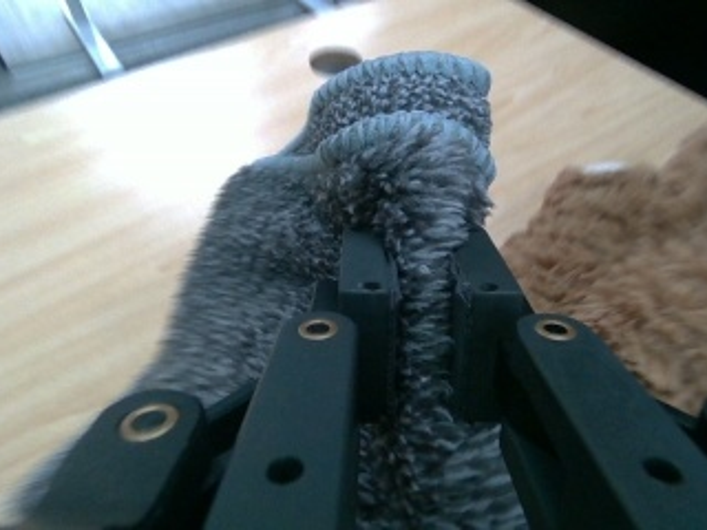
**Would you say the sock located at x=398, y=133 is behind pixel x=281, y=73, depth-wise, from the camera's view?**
No

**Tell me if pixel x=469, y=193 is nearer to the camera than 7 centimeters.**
No

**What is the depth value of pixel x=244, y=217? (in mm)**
Approximately 133 millimeters

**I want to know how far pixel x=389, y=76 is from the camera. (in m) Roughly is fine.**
Approximately 0.12 meters

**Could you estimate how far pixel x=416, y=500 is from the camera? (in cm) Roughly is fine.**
Approximately 9 centimeters

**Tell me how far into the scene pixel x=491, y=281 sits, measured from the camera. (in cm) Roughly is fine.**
Approximately 8 centimeters

